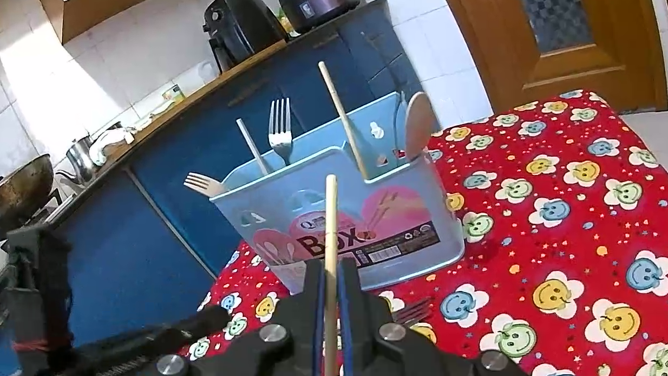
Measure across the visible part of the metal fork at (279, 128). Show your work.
Real span ≈ 5.9 cm
Edge pixels: (277, 99), (282, 159)
Apparent span = sqrt((282 - 277)^2 + (159 - 99)^2) = 60 px
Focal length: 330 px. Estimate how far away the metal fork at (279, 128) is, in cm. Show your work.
Depth = focal length * real span / apparent span = 330 * 5.9 / 60 = 32.5 cm
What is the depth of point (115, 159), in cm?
57.6
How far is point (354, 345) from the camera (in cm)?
7.7
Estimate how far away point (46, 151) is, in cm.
82.8
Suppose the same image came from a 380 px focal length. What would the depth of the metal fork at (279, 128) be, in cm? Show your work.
Depth = focal length * real span / apparent span = 380 * 5.9 / 60 = 37.4 cm
